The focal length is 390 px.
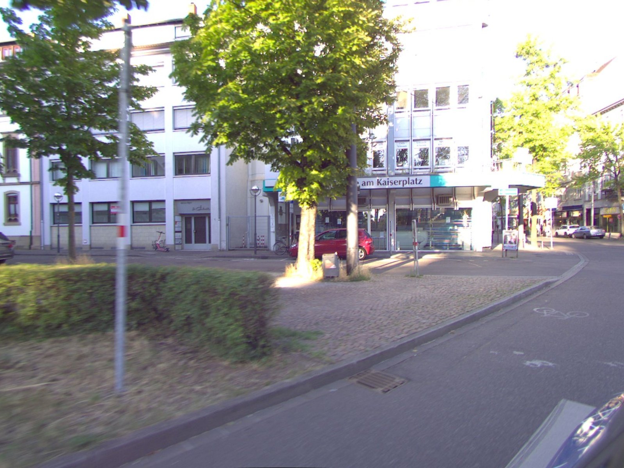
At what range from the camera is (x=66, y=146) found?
37.0 feet

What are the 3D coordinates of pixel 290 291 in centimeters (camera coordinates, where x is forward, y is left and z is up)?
(876, 49, -124)

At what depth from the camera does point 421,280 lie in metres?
10.6

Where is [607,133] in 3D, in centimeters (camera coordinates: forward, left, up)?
(4066, -2912, 961)

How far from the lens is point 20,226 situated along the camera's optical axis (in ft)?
85.6

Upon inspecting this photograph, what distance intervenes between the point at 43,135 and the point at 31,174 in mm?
18573

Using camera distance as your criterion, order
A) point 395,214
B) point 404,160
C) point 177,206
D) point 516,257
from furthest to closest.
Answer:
point 404,160 > point 177,206 > point 395,214 > point 516,257

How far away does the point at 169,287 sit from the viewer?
4837 millimetres

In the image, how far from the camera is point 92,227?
25.4m

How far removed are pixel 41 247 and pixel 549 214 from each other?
61014 millimetres

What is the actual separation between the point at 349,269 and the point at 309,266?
134 centimetres

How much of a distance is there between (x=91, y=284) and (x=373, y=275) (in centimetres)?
858

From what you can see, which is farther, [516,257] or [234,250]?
[234,250]

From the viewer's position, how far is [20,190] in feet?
85.4

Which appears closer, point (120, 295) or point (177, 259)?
point (120, 295)

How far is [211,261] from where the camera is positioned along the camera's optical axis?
1730cm

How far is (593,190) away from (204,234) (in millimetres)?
54402

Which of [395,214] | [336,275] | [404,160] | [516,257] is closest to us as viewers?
[336,275]

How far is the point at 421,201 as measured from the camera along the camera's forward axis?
74.0ft

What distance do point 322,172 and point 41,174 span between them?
80.5 ft

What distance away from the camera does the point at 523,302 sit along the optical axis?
811cm

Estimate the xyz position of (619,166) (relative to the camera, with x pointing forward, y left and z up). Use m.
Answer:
(41.21, -30.72, 6.56)

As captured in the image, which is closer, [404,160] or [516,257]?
[516,257]
